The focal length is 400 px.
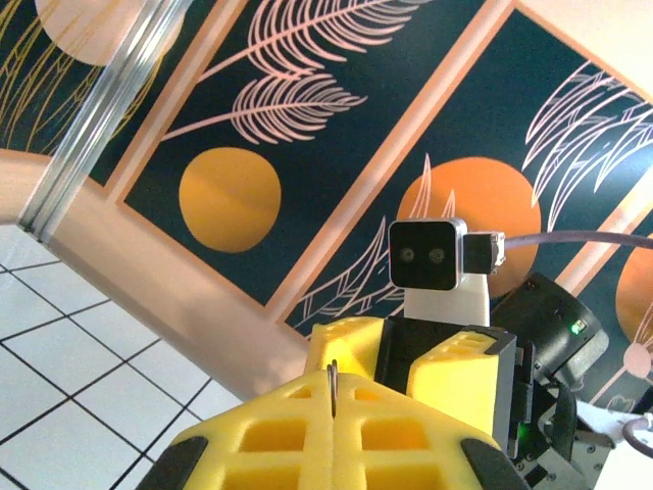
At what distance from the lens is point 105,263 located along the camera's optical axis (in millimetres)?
716

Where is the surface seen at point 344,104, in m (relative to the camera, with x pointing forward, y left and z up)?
(0.642, -0.032, 0.227)

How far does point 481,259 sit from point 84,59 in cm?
64.3

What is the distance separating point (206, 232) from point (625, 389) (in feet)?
2.417

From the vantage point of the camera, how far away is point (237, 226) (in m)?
0.684

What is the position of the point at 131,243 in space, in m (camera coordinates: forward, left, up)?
(0.707, 0.340, 0.007)

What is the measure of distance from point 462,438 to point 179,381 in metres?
0.574

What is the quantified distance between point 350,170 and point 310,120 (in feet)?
0.338

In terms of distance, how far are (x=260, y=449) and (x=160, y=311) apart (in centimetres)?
70.5

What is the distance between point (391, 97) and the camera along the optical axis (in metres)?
0.632

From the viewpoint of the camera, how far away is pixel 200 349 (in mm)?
714

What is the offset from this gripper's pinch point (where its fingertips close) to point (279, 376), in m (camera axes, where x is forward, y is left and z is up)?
(0.609, 0.081, -0.190)

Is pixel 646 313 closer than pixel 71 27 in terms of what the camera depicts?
No

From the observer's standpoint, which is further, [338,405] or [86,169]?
[86,169]

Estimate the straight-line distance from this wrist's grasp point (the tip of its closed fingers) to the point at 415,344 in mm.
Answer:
144

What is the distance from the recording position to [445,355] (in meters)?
0.159

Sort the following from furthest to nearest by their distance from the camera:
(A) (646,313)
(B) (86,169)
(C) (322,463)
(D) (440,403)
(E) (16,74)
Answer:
(B) (86,169)
(A) (646,313)
(E) (16,74)
(D) (440,403)
(C) (322,463)

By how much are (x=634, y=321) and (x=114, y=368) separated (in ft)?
2.523

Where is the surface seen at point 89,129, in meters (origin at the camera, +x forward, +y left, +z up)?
(0.666, 0.392, 0.197)

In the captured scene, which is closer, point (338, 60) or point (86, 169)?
point (338, 60)

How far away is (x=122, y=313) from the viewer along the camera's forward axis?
0.616 metres

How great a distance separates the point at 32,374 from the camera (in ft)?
1.401

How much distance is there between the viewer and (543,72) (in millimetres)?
604

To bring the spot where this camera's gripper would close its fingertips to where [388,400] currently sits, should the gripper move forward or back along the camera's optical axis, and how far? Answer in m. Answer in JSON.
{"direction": "back", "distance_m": 0.017}

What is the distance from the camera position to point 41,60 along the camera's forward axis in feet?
1.758

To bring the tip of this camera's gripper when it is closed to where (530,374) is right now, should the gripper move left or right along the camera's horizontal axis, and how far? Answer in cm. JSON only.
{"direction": "right", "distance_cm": 10.5}

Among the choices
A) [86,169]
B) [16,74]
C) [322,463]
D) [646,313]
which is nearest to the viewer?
[322,463]
